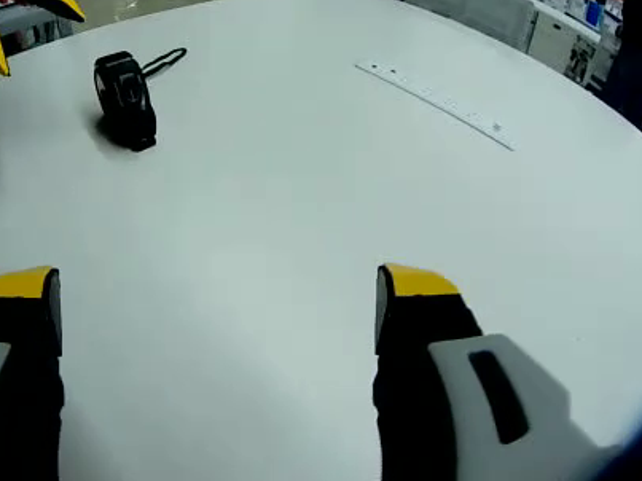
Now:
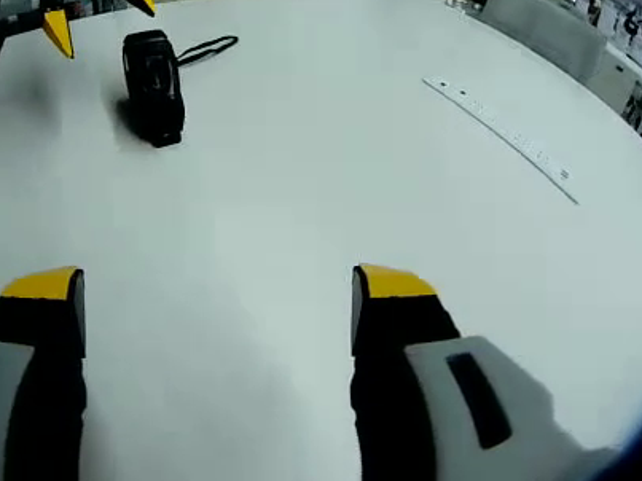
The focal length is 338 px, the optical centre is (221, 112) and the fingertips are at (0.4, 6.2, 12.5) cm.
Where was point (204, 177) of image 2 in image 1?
[180, 180]
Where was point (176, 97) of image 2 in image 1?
[147, 109]
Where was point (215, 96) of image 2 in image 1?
[178, 104]
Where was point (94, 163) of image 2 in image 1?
[78, 176]
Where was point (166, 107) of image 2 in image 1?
[139, 118]
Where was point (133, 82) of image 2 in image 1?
[108, 99]
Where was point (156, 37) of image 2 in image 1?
[124, 58]
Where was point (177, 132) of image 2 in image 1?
[152, 140]
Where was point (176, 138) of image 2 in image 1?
[151, 144]
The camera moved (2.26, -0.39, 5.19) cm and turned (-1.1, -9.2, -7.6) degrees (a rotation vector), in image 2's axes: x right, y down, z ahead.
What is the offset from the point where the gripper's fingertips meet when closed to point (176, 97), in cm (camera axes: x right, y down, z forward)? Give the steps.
Match in image 1: (147, 109)
Lens distortion: small
Corrected for the turn = (147, 109) rotated by (1.1, 9.2, 7.6) degrees = (204, 97)
Disparity in x = 204 - 176 = 28 px
Pixels from centre = 204 - 221 = -17 px
Depth = (focal length × move right - pixels from centre × move ahead) / disparity = (338 × 2.26 - (-17) × 5.19) / 28 = (763.88 - (-88.23)) / 28 = 852.11 / 28 = 30.4 cm
Right of the camera = (x - centre x) × depth / focal length = (176 - 221) × 30.4 / 338 = -4.0 cm
Down from the camera = (y - centre y) × depth / focal length = (97 - 112) × 30.4 / 338 = -1.3 cm
Offset = (right, down, depth) - fingertips = (-4.0, -1.3, 30.4) - (0.4, 6.2, 12.5) = (-4.4, -7.5, 17.9) cm
Would the fingertips close on that exact spot? no
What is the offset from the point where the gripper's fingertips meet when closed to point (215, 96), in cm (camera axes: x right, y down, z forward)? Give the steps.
Match in image 1: (178, 104)
Lens distortion: small
Corrected for the turn = (178, 104) rotated by (1.1, 9.2, 7.6) degrees = (234, 96)
Disparity in x = 234 - 215 = 19 px
Pixels from centre = 234 - 221 = 13 px
Depth = (focal length × move right - pixels from centre × move ahead) / disparity = (338 × 2.26 - 13 × 5.19) / 19 = (763.88 - 67.47) / 19 = 696.41 / 19 = 36.7 cm
Right of the camera = (x - centre x) × depth / focal length = (215 - 221) × 36.7 / 338 = -0.7 cm
Down from the camera = (y - centre y) × depth / focal length = (96 - 112) × 36.7 / 338 = -1.7 cm
Offset = (right, down, depth) - fingertips = (-0.7, -1.7, 36.7) - (0.4, 6.2, 12.5) = (-1.1, -7.9, 24.2) cm
Would the fingertips close on that exact spot? no
